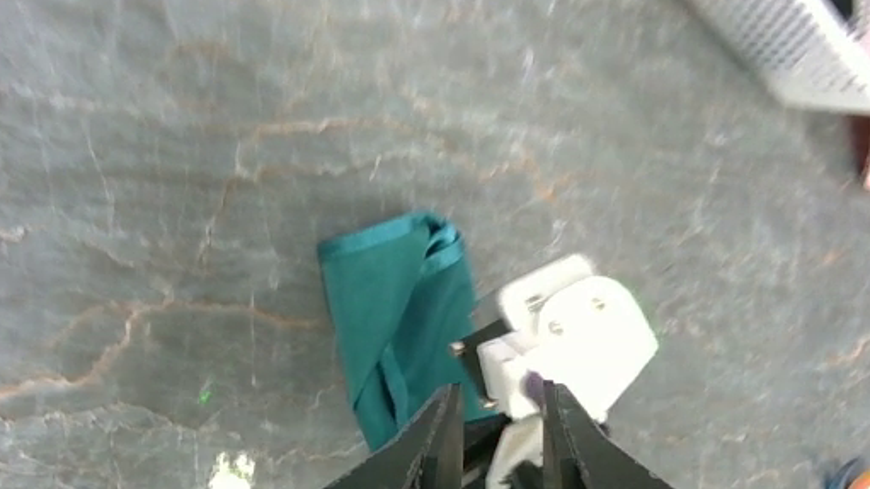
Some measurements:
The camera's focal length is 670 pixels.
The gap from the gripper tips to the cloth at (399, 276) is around 7.6 inches.
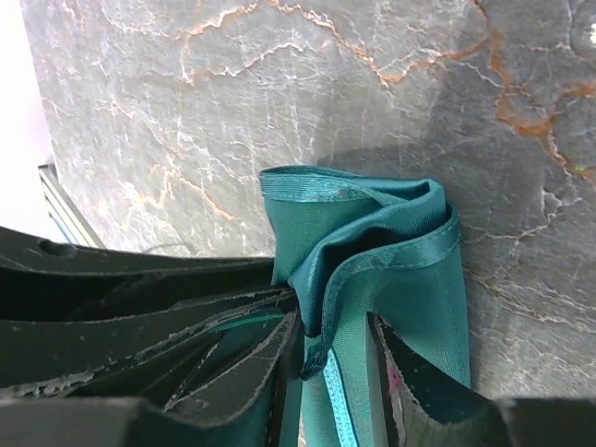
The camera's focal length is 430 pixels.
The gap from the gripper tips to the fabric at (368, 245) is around 1.3 inches.
